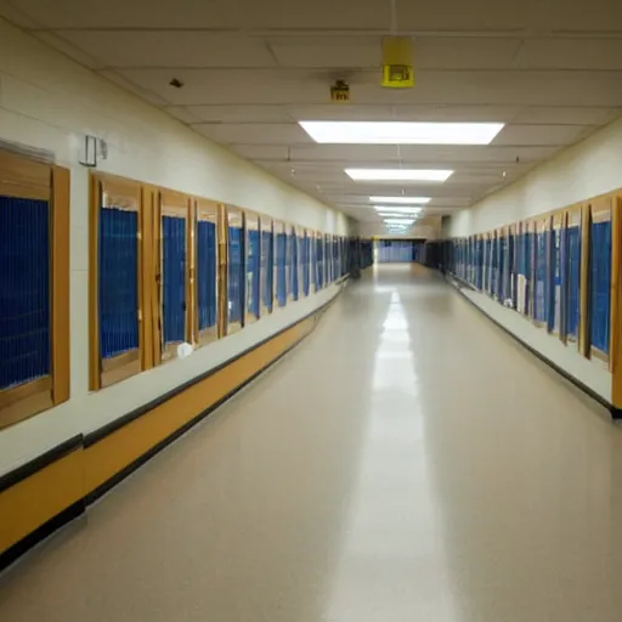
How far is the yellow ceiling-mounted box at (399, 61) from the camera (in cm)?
415.2
